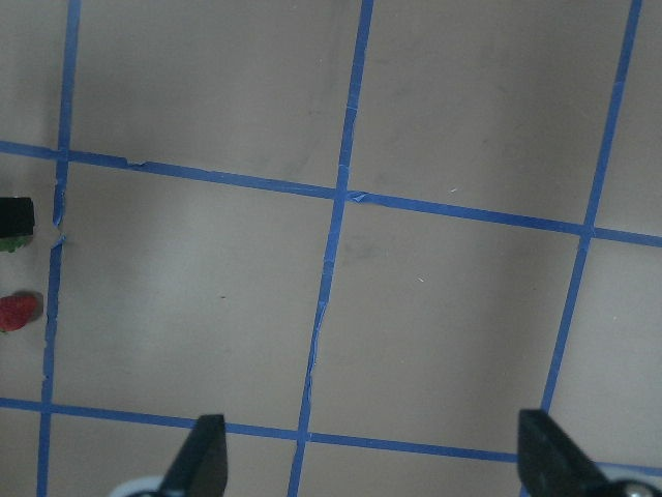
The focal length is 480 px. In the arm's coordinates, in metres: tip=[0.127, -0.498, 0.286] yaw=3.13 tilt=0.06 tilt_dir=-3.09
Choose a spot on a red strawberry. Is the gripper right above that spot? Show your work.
Red strawberry: at (17, 310)
Where the gripper would land: (329, 281)
Error right in the picture ≈ -0.272 m
Error up in the picture ≈ -0.013 m
Picture right, in the arm's axes = (cos(yaw), sin(yaw)) = (cos(3.13), sin(3.13)) = (-1.000, 0.012)
Picture up, in the arm's axes = (-sin(yaw), cos(yaw)) = (-0.012, -1.000)
Move = error right × picture right + error up × picture up = -0.272 × (-1.000, 0.012) + (-0.013) × (-0.012, -1.000) = (0.272, 0.010) m
Goal = tip + move = (0.127, -0.498) + (0.272, 0.010) = (0.399, -0.488) m
Length of the move = √(0.272² + 0.010²) = 0.272 m
Lined up (within 0.02 m)? 0.272 ≥ 0.02, so no
